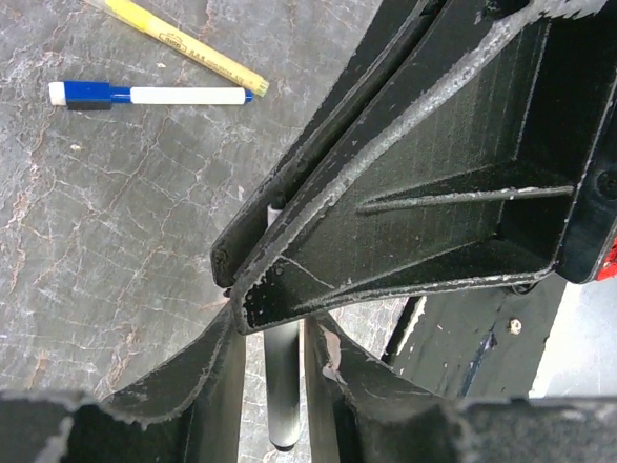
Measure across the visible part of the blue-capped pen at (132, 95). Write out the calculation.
True size ≈ 11.6 cm
Opposite edges: (49, 95), (252, 95)
Size in the image = 252 − 49 = 203 px
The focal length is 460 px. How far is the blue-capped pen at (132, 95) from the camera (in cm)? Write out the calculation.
Distance from the camera = focal length × true size / size in the image = 460 × 11.6 / 203 = 26.3 cm
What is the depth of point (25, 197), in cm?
23.7
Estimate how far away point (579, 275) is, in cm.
10.9
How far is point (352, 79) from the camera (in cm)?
10.2
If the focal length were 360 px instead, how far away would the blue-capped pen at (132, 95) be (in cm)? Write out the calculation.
Distance from the camera = focal length × true size / size in the image = 360 × 11.6 / 203 = 20.6 cm
